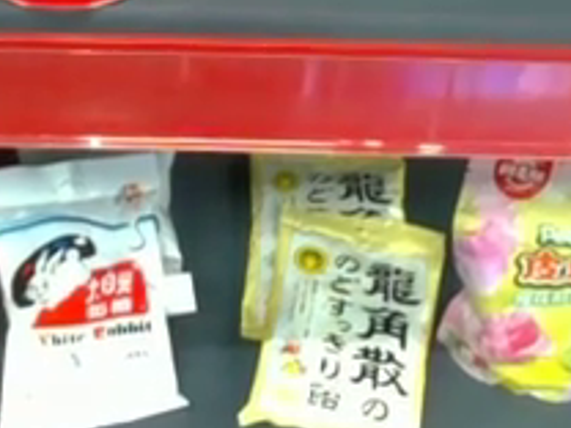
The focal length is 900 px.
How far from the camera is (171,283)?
69.7 centimetres

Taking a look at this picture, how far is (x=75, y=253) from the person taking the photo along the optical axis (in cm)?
69.0

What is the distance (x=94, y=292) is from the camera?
0.679m

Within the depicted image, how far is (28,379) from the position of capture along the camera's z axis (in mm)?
657

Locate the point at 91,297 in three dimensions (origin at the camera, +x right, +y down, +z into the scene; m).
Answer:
(-0.149, 0.064, 0.677)

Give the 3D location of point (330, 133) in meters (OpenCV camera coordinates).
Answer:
(0.015, -0.028, 0.323)

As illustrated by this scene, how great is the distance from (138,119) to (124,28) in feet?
0.103

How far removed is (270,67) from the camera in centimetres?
31.1

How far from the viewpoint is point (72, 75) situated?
307 mm

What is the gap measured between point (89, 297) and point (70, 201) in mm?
84

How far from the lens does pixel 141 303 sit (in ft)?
2.226

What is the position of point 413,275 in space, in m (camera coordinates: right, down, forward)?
(0.099, 0.050, 0.728)

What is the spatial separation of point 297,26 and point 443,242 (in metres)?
0.463

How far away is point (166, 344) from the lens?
2.216ft

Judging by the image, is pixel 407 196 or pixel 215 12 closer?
pixel 215 12

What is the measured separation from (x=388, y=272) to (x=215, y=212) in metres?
0.158

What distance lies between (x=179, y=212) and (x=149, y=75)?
1.549 feet

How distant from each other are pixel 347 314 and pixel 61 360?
22.0cm

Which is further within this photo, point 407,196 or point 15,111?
point 407,196

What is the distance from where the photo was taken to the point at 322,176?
784mm
